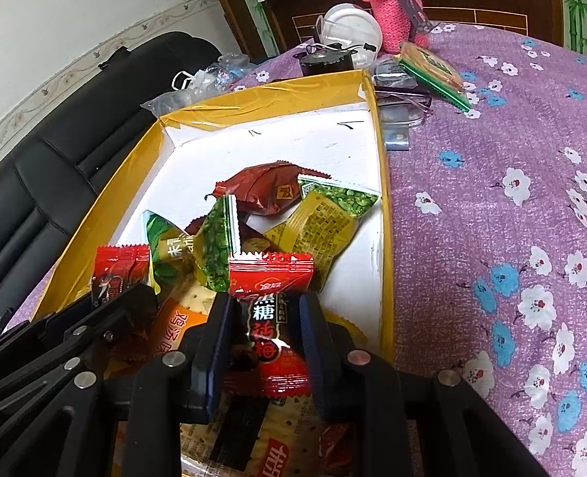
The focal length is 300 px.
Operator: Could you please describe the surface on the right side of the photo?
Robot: It is a purple surface patterned with white and blue flowers.
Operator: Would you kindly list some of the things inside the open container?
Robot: Red, dark red, yellow-green and orange packets.
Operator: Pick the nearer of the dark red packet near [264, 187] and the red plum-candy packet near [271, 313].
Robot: The red plum-candy packet.
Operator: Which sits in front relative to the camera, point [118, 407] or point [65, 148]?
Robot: Point [118, 407].
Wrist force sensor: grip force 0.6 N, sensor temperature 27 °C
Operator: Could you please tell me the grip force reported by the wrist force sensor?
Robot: The reported grip force is 0.6 N.
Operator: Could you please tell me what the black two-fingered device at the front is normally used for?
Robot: It is normally used for gripping and picking up objects.
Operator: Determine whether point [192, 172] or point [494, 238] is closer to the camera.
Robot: Point [494, 238].
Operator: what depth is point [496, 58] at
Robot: 28.5 cm.
